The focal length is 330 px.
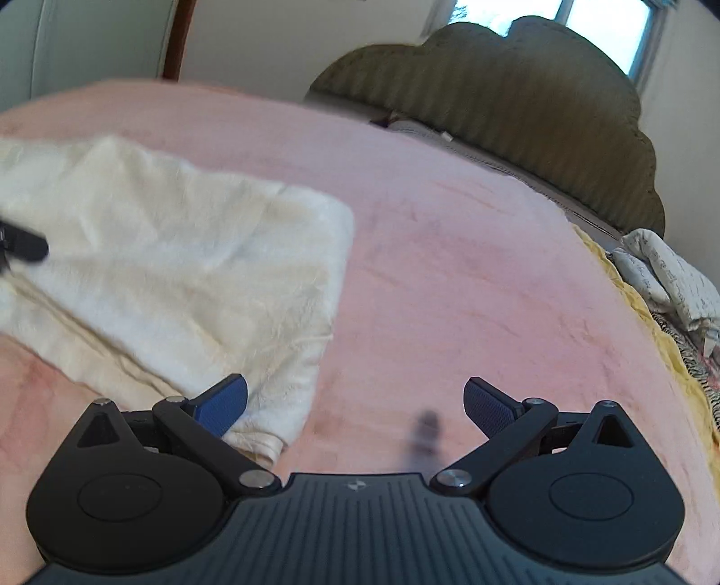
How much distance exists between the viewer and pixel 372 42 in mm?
1121

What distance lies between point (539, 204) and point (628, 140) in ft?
3.99

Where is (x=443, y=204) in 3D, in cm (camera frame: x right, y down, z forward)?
(12.3, -14.9, 47.7)

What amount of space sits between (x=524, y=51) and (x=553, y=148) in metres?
0.49

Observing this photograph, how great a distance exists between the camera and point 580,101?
1113 mm

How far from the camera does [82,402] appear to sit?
115mm

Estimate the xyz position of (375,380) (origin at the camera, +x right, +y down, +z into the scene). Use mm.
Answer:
(8, 45, 197)

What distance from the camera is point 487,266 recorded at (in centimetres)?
38.2

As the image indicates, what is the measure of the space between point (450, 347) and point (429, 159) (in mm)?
509

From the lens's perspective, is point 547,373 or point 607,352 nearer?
point 547,373

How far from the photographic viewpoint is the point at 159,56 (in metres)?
1.06

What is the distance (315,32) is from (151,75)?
82.5 cm

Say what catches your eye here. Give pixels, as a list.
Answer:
- pants (180, 252)

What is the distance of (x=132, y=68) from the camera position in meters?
0.93

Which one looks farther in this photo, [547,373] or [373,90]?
[373,90]

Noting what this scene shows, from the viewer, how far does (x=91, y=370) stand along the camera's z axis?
0.414 feet

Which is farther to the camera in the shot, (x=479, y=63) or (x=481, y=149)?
(x=481, y=149)

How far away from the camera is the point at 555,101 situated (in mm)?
1140
